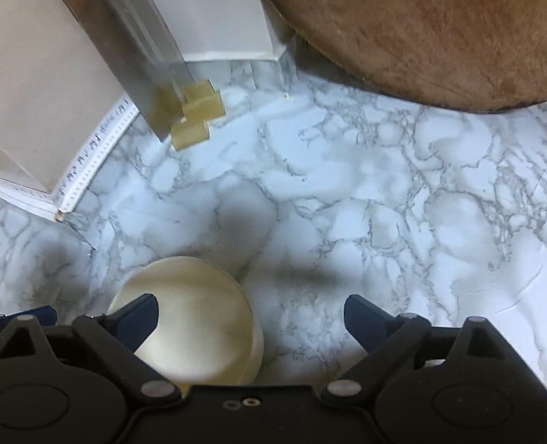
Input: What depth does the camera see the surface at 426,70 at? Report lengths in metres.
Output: about 0.274 metres
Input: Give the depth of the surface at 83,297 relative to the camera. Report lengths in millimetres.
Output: about 275 millimetres
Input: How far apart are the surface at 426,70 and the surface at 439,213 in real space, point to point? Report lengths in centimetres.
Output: about 15.1 centimetres
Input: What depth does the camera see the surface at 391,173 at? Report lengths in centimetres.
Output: about 28.2 centimetres
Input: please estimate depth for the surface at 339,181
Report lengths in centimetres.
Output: about 28.7 centimetres
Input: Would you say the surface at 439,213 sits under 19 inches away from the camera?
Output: yep
